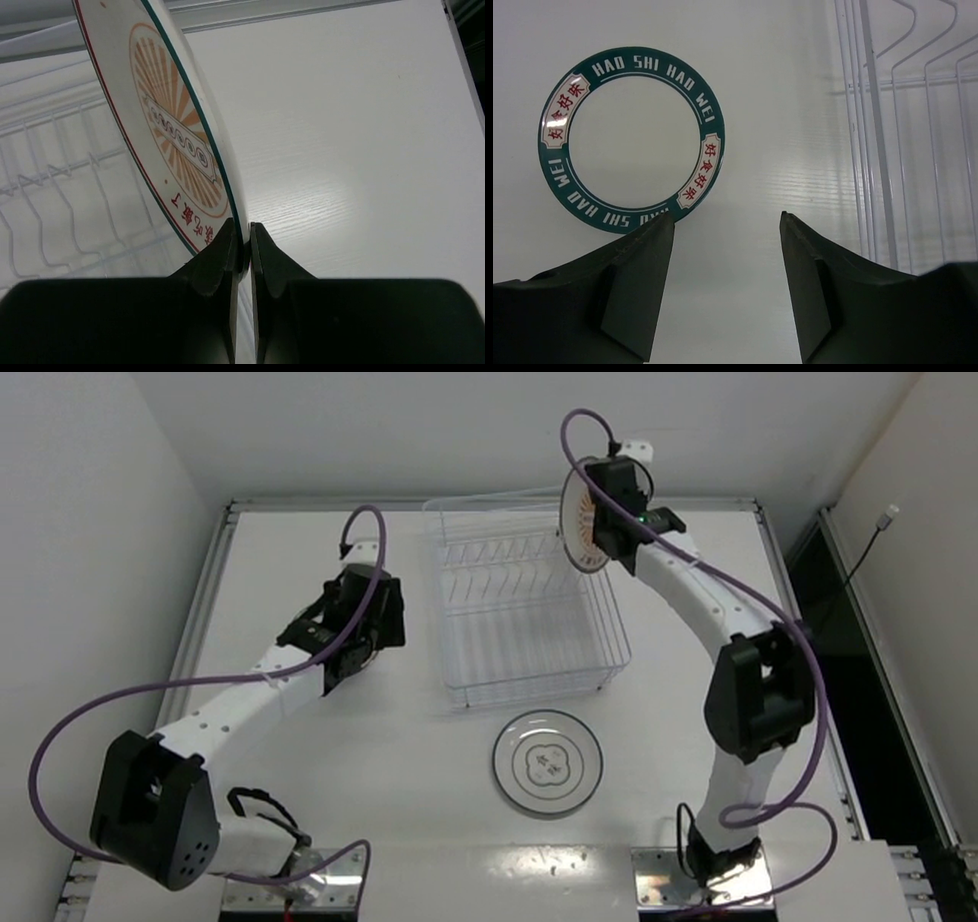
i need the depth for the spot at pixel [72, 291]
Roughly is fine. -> I'd say 3 centimeters.
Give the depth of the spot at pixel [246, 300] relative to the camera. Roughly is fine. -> About 33 centimeters from the camera.
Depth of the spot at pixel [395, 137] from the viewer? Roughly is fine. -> Looks like 38 centimeters.
